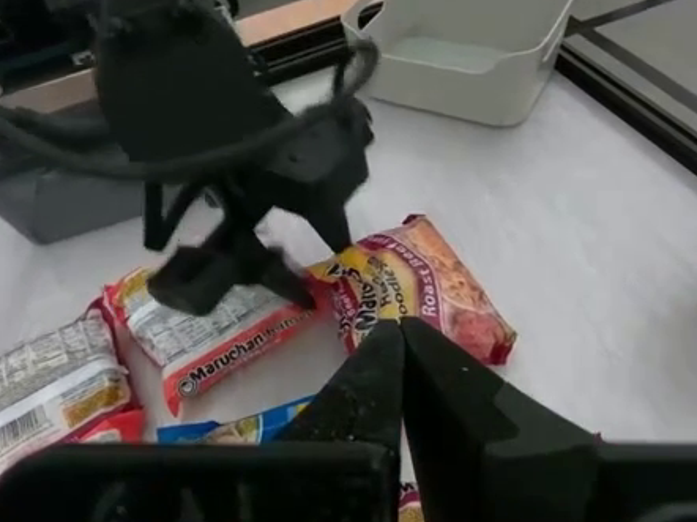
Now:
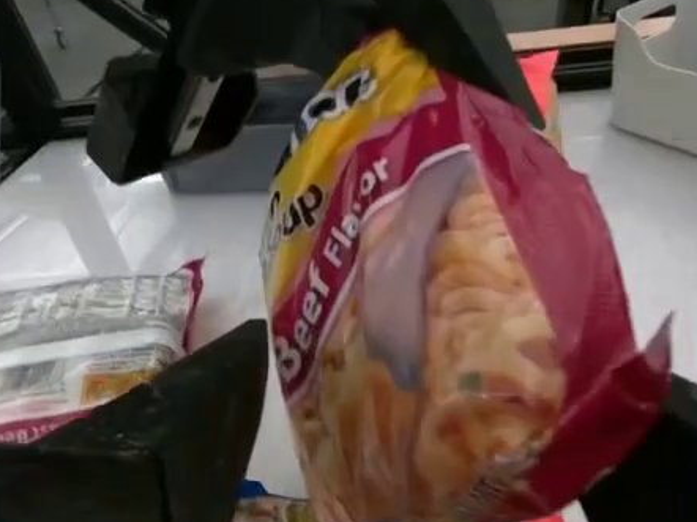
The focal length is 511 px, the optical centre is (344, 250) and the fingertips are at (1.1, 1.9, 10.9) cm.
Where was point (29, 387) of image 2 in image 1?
[25, 433]
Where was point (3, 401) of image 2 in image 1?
[11, 449]
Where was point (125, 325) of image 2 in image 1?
[73, 366]
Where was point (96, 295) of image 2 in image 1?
[37, 354]
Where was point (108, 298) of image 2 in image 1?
[47, 353]
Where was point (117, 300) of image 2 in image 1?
[55, 351]
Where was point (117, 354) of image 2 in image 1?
[79, 387]
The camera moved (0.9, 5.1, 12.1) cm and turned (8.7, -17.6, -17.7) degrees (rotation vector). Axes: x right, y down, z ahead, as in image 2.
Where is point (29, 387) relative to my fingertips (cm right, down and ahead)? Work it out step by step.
Same point in image 1: (25, 433)
Lens distortion: small
Without the rotation = (25, 433) rotated by (-8.7, 17.6, 17.7) degrees = (156, 416)
Parallax in x = 156 − 29 = 127 px
Pixels from centre = 156 − 344 = -188 px
Depth = (focal length × move right − pixels from centre × move ahead) ÷ parallax = (511 × 0.9 − (-188) × 12.1) ÷ 127 = (459.9 − (-2274.8)) ÷ 127 = 2734.7 ÷ 127 = 21.5 cm
Right of the camera ≈ -13.4 cm
Down from the camera ≈ 5.8 cm
From the fingertips = (right, down, depth) − fingertips = (-13.4, 5.8, 21.5) − (1.1, 1.9, 10.9) = (-14.5, 3.9, 10.6) cm
If I closed now, would that point be between the fingertips? no
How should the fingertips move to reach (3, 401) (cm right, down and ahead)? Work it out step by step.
Same point in image 1: (11, 449)
Lens distortion: small
Without the rotation = (11, 449) rotated by (-8.7, 17.6, 17.7) degrees = (141, 425)
Parallax in x = 141 − 3 = 138 px
Pixels from centre = 141 − 344 = -203 px
Depth = (focal length × move right − pixels from centre × move ahead) ÷ parallax = (511 × 0.9 − (-203) × 12.1) ÷ 138 = (459.9 − (-2456.3)) ÷ 138 = 2916.2 ÷ 138 = 21.1 cm
Right of the camera ≈ -14.2 cm
Down from the camera ≈ 6.3 cm
From the fingertips = (right, down, depth) − fingertips = (-14.2, 6.3, 21.1) − (1.1, 1.9, 10.9) = (-15.3, 4.4, 10.2) cm
If I closed now, would that point be between the fingertips? no
